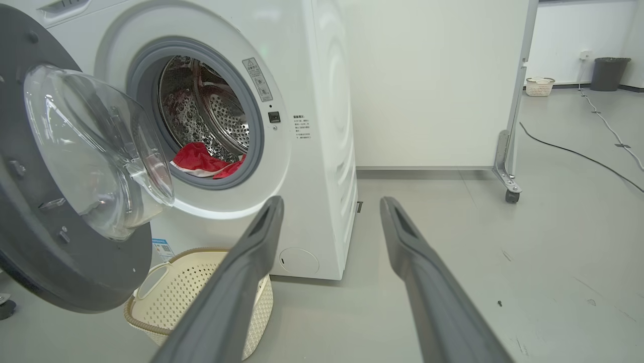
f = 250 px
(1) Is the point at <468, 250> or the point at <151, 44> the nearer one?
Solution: point at <151, 44>
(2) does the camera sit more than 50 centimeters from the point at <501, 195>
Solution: yes
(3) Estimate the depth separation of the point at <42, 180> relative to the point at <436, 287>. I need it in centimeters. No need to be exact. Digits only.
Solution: 17
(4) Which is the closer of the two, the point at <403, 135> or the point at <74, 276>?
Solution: point at <74, 276>
